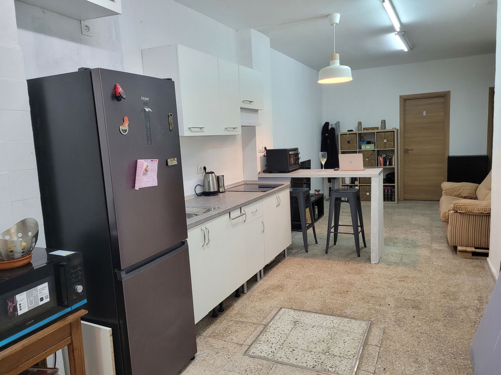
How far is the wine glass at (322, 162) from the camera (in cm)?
465.0
